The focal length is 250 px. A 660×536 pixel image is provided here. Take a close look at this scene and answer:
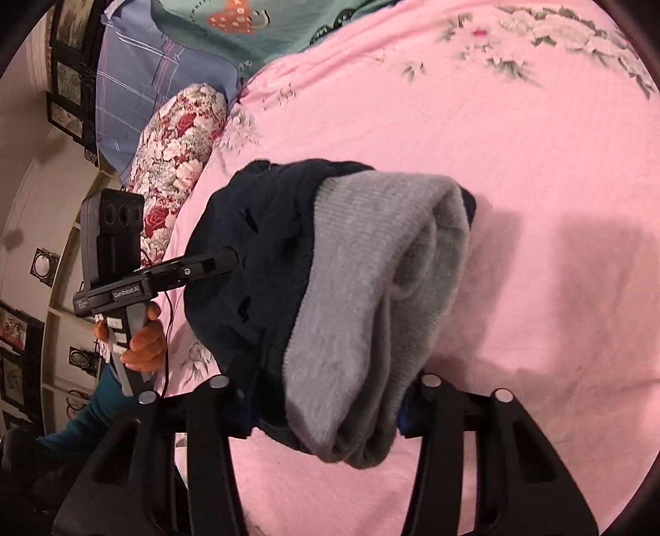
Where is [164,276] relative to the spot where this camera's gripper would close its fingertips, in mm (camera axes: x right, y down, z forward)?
(-115, -32, 24)

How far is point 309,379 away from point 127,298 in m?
0.15

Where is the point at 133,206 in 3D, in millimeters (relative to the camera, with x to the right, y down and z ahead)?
(-193, -63, 193)

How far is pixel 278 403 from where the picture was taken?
0.09 meters

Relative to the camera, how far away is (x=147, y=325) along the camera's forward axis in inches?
7.58

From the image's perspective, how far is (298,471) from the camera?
115 mm

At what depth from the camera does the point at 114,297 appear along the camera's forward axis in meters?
0.14

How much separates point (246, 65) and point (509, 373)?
33.66 inches

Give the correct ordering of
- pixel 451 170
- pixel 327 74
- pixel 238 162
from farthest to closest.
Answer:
pixel 238 162 → pixel 327 74 → pixel 451 170

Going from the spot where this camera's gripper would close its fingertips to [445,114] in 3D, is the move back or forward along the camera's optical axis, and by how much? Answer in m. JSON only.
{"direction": "forward", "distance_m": 0.021}

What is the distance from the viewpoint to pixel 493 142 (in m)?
0.12

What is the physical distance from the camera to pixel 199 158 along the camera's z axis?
0.55 metres

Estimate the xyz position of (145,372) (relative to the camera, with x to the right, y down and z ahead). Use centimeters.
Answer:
(-18.6, 10.5, 19.6)

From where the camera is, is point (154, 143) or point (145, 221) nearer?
point (145, 221)

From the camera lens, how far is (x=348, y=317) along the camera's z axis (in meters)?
0.07

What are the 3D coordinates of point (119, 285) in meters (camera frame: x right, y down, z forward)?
(-0.146, 0.011, 0.135)

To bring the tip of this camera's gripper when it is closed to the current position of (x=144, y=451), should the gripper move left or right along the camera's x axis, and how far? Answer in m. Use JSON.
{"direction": "left", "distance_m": 0.048}

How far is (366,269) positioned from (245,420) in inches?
2.35

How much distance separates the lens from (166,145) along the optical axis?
526 mm

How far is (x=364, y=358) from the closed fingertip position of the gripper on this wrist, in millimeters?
64

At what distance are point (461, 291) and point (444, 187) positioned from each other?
0.06 meters

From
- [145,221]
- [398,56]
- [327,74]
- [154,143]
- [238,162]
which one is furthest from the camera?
[154,143]

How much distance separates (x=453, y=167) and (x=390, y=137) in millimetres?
68

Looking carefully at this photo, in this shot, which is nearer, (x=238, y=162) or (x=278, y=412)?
(x=278, y=412)

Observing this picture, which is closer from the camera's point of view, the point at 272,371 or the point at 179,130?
the point at 272,371

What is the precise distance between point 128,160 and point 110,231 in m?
1.48

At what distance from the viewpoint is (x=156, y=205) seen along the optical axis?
0.51 m
